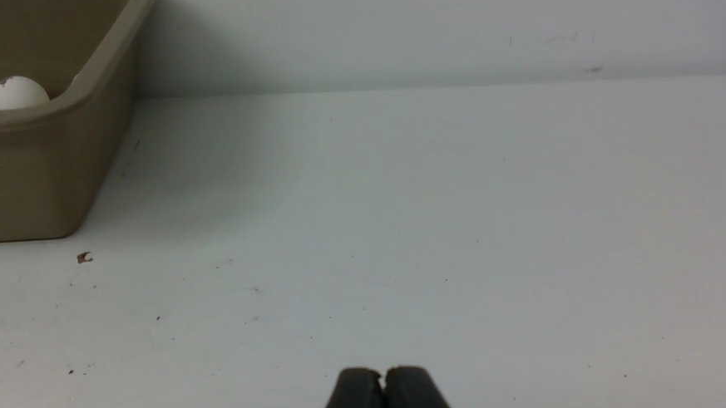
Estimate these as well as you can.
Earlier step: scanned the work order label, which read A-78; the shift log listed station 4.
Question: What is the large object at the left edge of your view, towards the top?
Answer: A brown bin

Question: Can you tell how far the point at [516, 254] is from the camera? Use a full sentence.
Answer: The photo places the point at [516, 254] at a depth of 15.8 inches.

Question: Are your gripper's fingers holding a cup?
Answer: No, there is no cup in the gripper's fingers.

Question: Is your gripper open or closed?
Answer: Closed

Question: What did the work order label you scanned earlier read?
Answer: A-78

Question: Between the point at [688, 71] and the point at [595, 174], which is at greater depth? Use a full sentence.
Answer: Between the point at [688, 71] and the point at [595, 174], the more distant from the lens is the point at [688, 71].

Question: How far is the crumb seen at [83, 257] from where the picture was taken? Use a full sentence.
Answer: Relative to the camera, the crumb seen at [83, 257] sits at a depth of 16.1 inches.

